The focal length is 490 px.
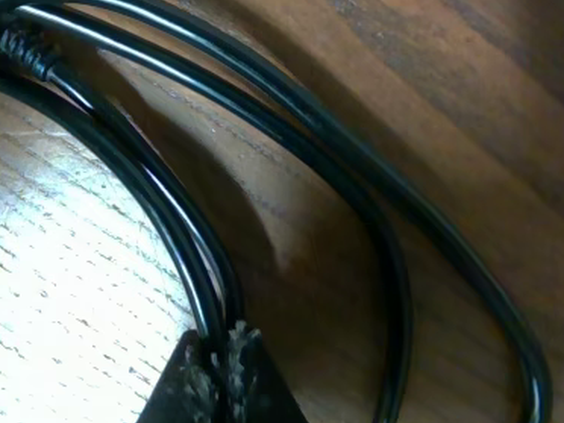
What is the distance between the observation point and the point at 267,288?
98mm

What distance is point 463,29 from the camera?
0.089 metres

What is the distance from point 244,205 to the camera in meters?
0.095

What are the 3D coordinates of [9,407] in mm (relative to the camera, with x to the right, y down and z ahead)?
(-61, 44, 103)

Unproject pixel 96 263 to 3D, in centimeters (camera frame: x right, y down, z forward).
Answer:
(-3.8, 1.1, 9.7)

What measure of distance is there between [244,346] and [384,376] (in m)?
0.031

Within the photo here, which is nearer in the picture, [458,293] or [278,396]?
[278,396]

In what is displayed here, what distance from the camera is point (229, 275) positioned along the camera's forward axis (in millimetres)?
94

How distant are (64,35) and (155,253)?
0.046 m

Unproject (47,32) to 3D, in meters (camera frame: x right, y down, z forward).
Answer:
(-0.044, -0.034, 0.087)

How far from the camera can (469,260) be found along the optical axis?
3.70 inches

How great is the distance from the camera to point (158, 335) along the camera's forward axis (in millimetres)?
100

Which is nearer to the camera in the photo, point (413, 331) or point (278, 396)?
point (278, 396)

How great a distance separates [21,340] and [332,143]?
0.077 metres

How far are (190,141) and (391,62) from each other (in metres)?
0.039

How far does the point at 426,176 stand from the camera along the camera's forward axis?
9.4 cm

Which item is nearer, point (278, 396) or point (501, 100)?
point (278, 396)

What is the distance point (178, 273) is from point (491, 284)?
0.057 meters

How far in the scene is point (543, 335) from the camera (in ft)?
0.323

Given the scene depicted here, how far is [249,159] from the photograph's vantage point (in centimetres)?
9.3

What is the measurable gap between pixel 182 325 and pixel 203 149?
3.6cm
